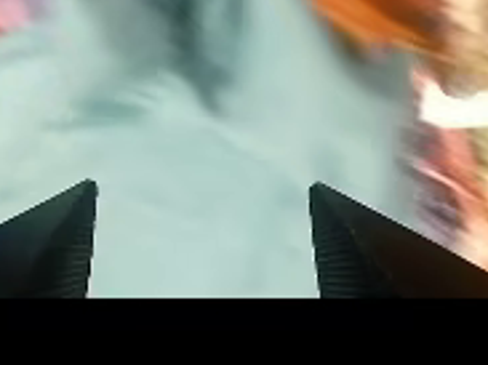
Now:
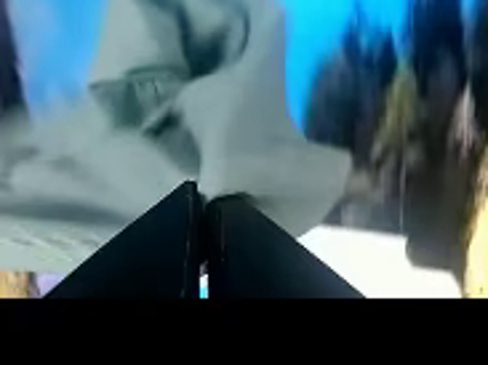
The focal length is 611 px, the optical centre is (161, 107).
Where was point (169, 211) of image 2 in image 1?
on the gripper
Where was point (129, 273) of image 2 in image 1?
on the gripper
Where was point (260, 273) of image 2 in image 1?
on the gripper
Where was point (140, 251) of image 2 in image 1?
on the gripper
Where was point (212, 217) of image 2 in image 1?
on the gripper
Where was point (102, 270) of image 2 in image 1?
on the gripper
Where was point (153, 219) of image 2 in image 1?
on the gripper
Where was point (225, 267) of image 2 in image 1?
on the gripper
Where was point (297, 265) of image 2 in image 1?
on the gripper
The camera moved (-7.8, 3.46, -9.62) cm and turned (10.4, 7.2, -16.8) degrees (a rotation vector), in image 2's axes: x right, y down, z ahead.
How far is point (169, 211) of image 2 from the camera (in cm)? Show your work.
In image 1: it moves with the camera, so can't triangulate
Depth ≈ 14.0 cm
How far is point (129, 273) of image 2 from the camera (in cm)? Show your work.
In image 1: it moves with the camera, so can't triangulate
Depth ≈ 10.7 cm
